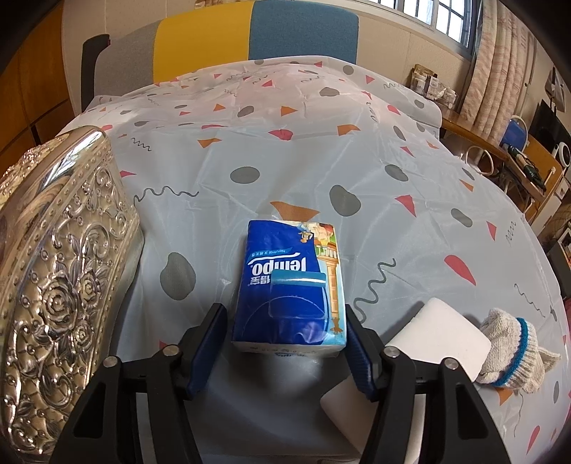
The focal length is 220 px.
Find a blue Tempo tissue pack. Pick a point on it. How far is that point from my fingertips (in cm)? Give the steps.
Where the fingertips would meet: at (281, 310), depth ≈ 12.9 cm
Blue Tempo tissue pack: at (290, 309), depth ≈ 9.5 cm
Forward = object depth − fingertip depth = 9.5 − 12.9 = -3.4 cm
Right of the fingertips ≈ 0.4 cm
Down from the fingertips ≈ -1.0 cm
Straight-line distance = √(forward² + right² + down²) = √((-3.4)² + 0.4² + (-1.0)²) = 3.6 cm
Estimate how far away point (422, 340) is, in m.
0.095
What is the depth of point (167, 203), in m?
0.168
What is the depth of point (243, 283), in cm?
10.6
